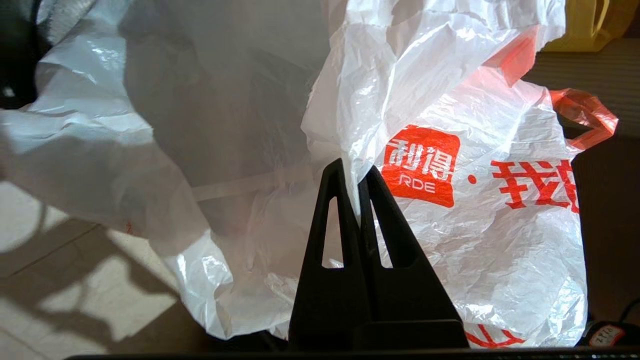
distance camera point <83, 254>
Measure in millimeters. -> From the lens, point <83, 254> is about 457 mm away.
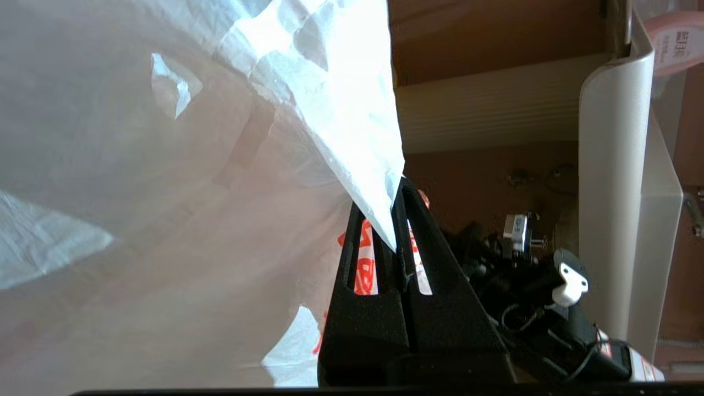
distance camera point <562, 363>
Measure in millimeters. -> From the lens, point <562, 363> is about 459 mm away.
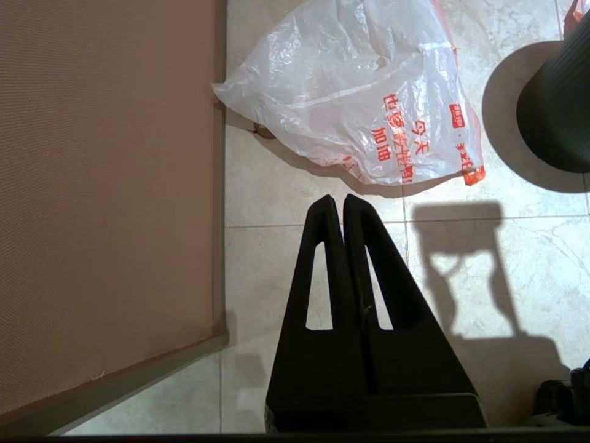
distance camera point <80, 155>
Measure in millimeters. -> From the lens, point <80, 155> is about 325 mm away.
